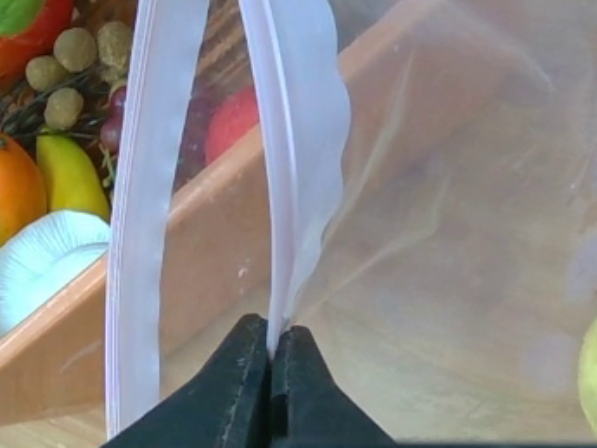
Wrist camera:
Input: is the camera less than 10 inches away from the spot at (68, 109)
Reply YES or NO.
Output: NO
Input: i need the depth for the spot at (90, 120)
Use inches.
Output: Approximately 16 inches
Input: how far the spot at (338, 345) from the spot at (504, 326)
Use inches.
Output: Approximately 3 inches
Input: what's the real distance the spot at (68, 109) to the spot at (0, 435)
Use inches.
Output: Approximately 8 inches
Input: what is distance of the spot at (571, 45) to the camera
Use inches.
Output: Approximately 14 inches
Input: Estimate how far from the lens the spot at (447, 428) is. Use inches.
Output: Approximately 14 inches
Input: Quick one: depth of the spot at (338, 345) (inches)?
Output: Approximately 14 inches
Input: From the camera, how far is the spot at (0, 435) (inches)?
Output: Approximately 17 inches
